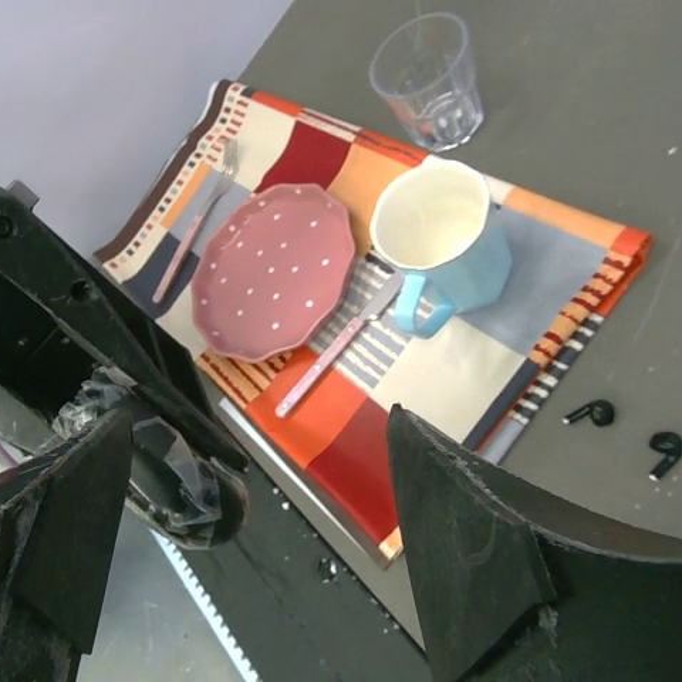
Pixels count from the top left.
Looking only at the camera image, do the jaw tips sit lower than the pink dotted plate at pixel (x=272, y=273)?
Yes
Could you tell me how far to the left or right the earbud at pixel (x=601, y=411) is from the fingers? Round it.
Right by 22 centimetres
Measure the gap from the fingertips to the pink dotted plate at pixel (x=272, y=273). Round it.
44 centimetres
